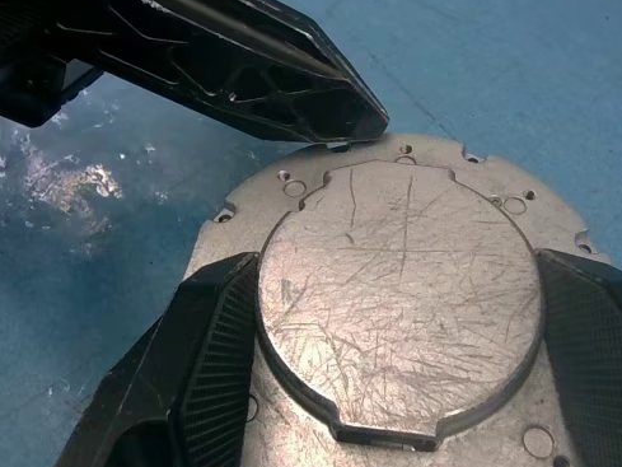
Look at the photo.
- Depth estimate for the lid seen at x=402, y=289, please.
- 95mm
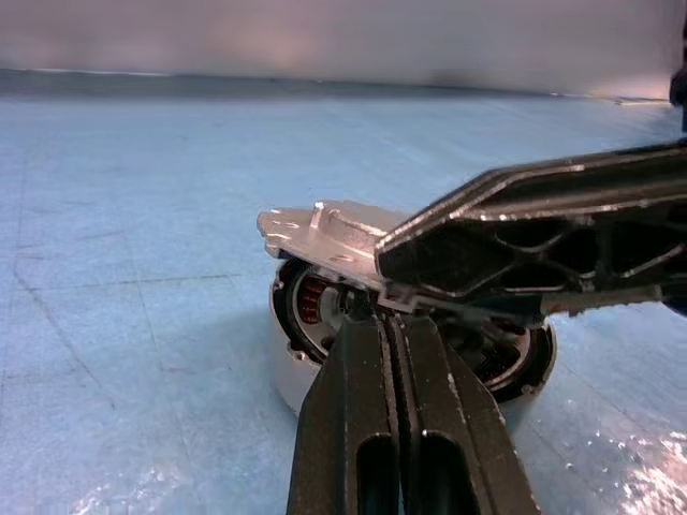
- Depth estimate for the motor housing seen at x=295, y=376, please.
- 123mm
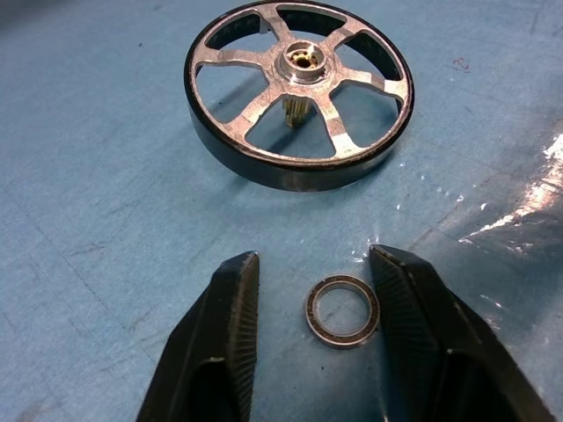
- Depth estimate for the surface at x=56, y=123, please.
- 179mm
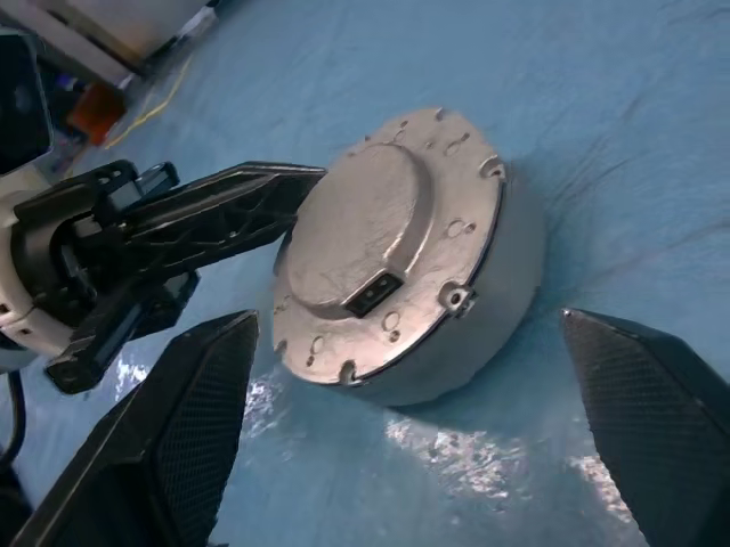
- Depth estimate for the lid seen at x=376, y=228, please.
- 126mm
